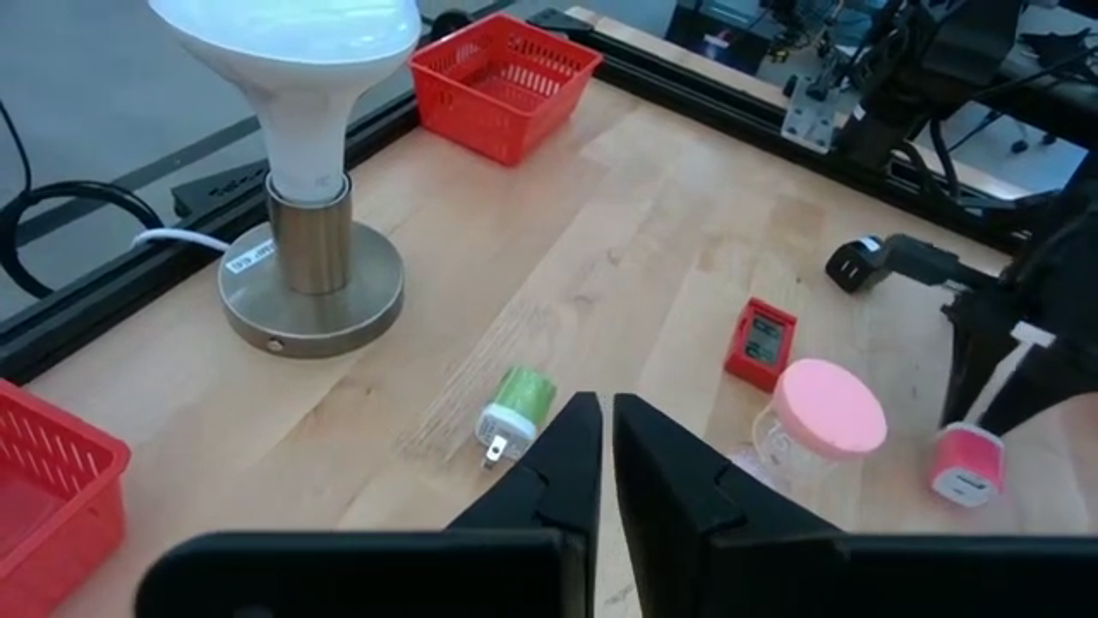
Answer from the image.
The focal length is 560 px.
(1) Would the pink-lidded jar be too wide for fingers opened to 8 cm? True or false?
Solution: False
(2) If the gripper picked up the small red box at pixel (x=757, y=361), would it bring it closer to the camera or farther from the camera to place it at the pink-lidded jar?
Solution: closer
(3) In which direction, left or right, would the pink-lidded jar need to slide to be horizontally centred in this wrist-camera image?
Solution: left
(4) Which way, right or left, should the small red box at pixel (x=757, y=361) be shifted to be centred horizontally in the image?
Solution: left
